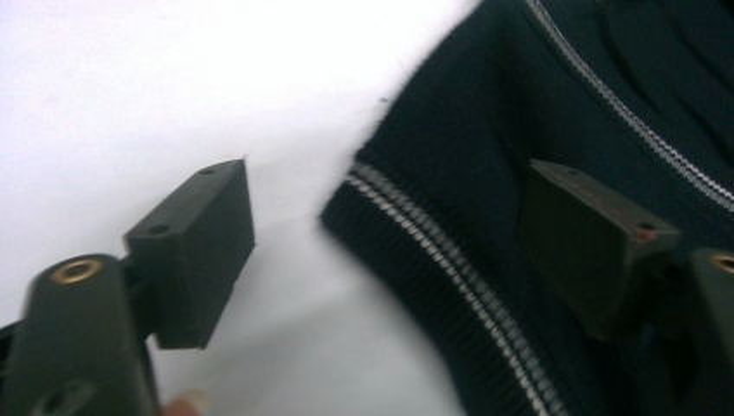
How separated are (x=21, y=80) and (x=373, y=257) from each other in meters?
0.142

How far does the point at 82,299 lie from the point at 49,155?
98mm

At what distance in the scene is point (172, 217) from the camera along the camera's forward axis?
77 mm

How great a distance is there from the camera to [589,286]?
0.258 ft

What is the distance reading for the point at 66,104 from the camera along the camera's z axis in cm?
13.6

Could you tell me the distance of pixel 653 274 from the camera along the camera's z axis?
7.0 centimetres

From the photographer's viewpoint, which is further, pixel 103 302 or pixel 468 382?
pixel 468 382

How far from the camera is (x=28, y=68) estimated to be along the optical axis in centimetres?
13.7

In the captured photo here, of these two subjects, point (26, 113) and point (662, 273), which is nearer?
point (662, 273)

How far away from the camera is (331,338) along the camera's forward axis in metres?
0.133

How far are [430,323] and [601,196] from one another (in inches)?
2.56

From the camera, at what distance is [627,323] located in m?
0.073

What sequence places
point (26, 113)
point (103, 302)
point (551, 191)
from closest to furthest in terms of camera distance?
1. point (103, 302)
2. point (551, 191)
3. point (26, 113)

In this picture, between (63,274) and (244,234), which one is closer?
(63,274)

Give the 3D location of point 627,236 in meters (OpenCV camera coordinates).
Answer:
(0.049, 0.006, 0.070)

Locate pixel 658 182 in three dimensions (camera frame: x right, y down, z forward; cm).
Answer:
(14.6, -1.2, 18.5)

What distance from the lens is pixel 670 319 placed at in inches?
2.61

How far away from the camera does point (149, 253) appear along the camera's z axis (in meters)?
0.070

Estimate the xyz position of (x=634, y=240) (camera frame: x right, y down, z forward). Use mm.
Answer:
(50, 6, 69)

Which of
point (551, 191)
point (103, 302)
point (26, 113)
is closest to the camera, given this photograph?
point (103, 302)

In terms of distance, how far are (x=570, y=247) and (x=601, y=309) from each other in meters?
0.015
